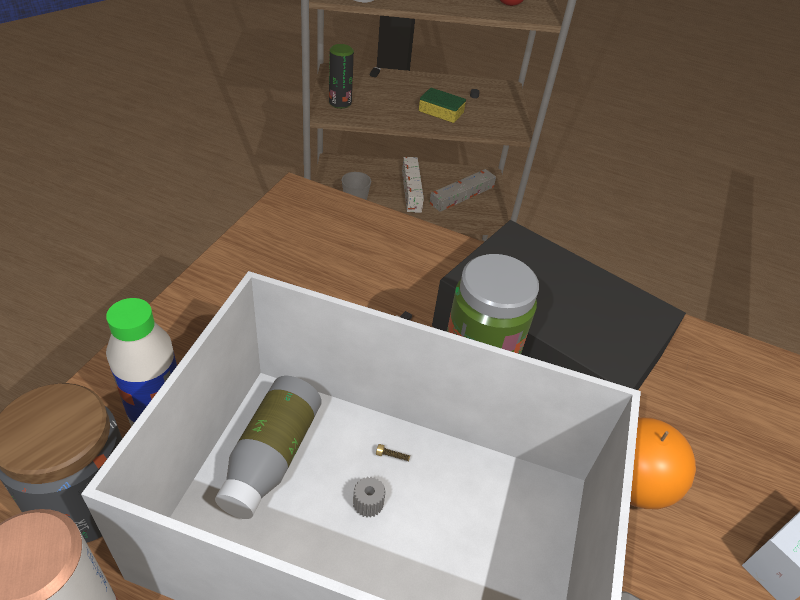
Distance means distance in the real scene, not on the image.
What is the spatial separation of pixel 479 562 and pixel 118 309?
31.7 centimetres

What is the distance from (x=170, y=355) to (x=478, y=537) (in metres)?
0.268

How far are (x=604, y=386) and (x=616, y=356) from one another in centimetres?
10.4

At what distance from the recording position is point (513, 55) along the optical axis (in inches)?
120.58

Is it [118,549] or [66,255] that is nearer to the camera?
[118,549]

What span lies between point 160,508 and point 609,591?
11.93 inches

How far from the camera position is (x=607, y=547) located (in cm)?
40.4

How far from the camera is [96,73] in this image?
2.626m

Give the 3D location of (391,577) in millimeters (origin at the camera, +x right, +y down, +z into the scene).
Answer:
(-6, 197, 477)

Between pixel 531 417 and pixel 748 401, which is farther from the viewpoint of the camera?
pixel 748 401

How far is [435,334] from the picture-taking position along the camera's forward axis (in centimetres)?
48.6

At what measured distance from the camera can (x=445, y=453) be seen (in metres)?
0.552

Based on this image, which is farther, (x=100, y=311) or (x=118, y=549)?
(x=100, y=311)

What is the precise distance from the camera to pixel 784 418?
0.613m

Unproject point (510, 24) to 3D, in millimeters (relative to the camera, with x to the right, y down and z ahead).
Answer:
(220, -548, 1332)

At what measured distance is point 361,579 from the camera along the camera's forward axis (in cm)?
47.4

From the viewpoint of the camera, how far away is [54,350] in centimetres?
167.3
